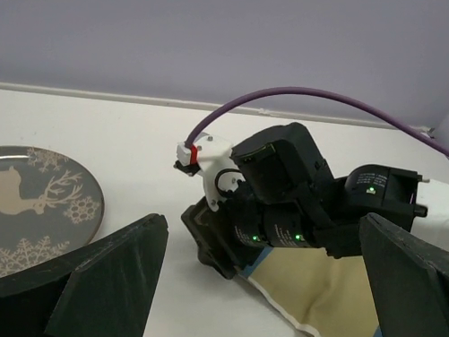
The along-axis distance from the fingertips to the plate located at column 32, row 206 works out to 6.8 in.
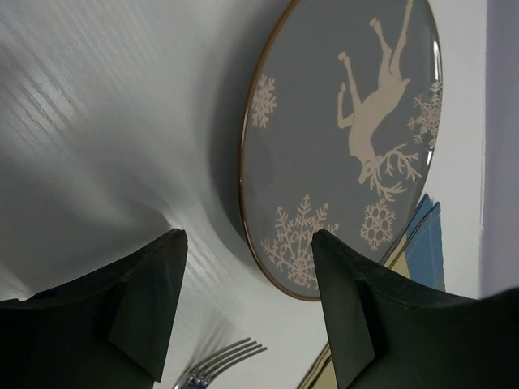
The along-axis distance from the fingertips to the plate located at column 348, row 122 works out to 3.7 in.
